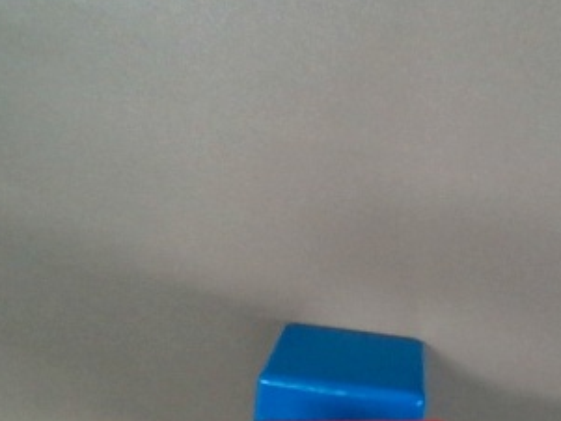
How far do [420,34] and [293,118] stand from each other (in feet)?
0.159

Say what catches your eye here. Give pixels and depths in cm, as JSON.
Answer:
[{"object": "blue cube", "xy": [342, 375], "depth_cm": 21.4}]

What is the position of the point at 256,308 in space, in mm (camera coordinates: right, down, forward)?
(-8, 34, 253)

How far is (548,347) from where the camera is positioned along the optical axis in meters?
0.238

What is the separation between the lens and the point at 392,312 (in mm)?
245

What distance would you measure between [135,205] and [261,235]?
1.71 inches

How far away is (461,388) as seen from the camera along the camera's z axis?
0.246m

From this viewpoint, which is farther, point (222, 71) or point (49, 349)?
point (49, 349)

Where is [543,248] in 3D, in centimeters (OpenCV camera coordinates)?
(8.8, 1.3, 23.3)

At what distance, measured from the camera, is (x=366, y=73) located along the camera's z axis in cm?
23.3

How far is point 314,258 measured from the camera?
9.71 inches

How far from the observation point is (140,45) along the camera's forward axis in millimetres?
244

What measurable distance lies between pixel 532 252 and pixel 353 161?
0.067 m

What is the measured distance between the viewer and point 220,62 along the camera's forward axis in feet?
0.789

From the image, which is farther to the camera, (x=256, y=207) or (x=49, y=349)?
(x=49, y=349)

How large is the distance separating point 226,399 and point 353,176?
0.093 m

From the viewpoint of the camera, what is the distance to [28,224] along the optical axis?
0.858 ft

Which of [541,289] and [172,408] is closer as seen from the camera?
[541,289]
